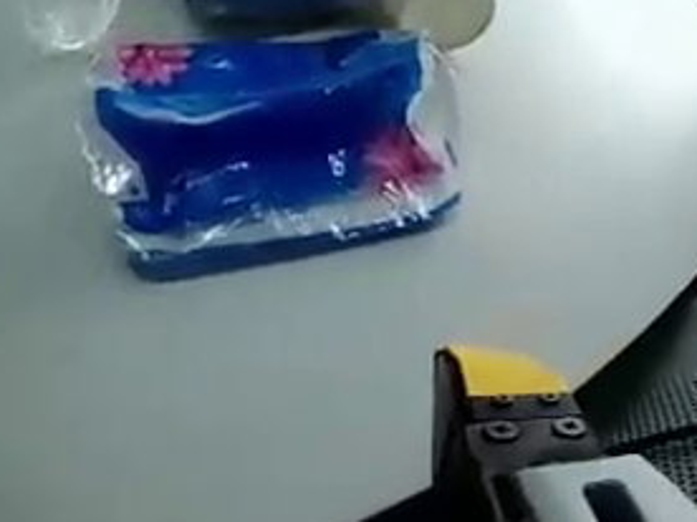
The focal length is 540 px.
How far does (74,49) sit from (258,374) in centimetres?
18.2

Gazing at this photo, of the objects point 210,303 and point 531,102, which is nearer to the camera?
point 210,303

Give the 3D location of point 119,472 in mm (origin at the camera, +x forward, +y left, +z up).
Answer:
(143, 62, -68)

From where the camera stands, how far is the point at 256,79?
220 millimetres

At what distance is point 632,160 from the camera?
0.254 meters

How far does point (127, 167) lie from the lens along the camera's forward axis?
6.76 inches

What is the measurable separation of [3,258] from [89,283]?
35 millimetres

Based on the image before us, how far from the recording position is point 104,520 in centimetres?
13.5

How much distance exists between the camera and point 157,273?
0.571 feet

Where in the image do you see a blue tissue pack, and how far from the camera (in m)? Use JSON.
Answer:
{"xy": [274, 147], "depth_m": 0.191}

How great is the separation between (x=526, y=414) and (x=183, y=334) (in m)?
0.114

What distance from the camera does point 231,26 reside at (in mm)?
245

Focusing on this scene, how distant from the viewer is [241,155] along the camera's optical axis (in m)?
0.186

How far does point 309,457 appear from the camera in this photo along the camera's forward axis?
15.9 centimetres

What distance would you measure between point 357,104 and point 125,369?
0.127 metres

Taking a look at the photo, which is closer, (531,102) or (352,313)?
(352,313)

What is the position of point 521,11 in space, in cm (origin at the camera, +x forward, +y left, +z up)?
(30.4, -12.0, 14.7)

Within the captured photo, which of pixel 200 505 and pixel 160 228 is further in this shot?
pixel 160 228
